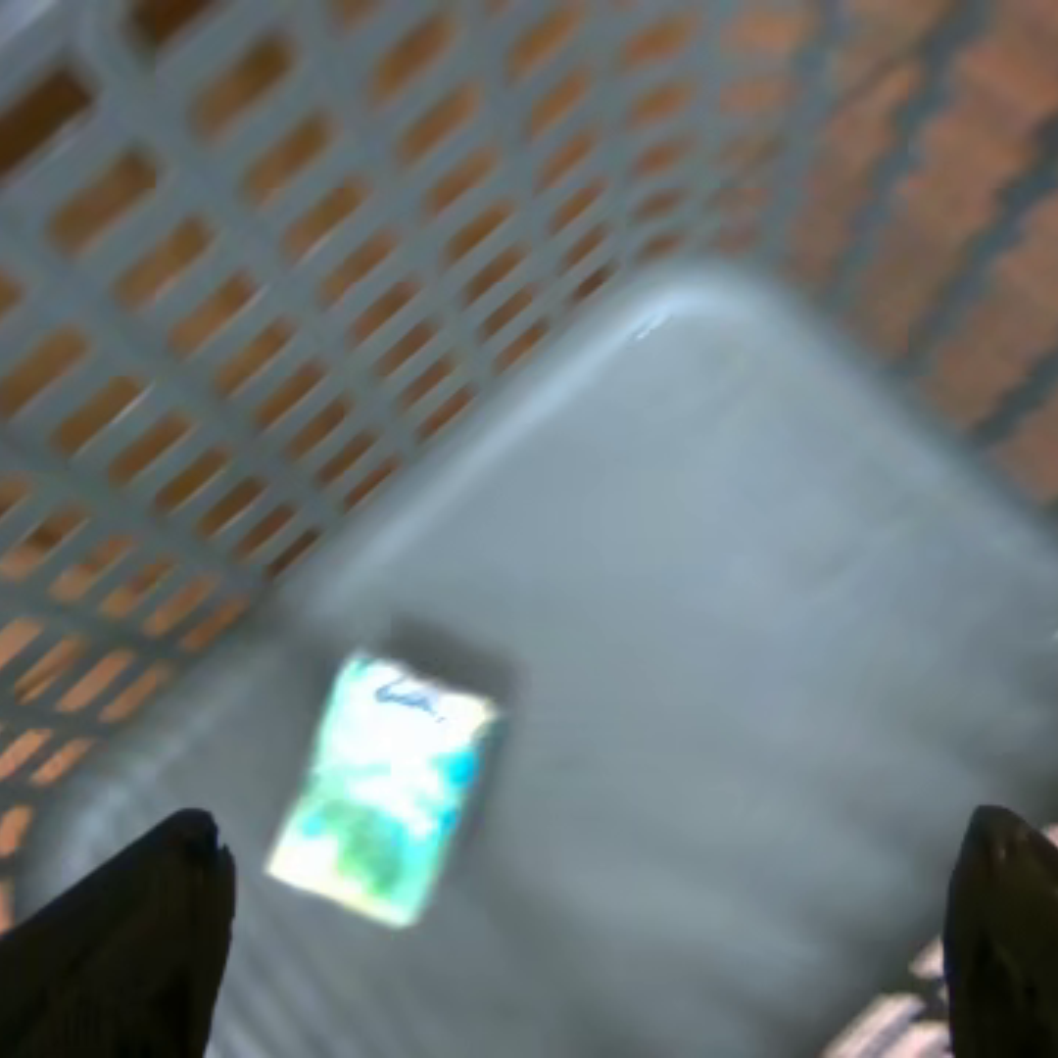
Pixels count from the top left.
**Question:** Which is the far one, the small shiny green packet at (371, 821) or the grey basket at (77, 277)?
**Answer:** small shiny green packet

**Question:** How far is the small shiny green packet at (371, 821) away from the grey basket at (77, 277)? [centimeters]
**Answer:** 19.2

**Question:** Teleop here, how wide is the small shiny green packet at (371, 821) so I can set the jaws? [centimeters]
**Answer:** 5.2

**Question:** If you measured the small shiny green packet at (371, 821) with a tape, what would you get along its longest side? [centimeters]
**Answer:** 7.7

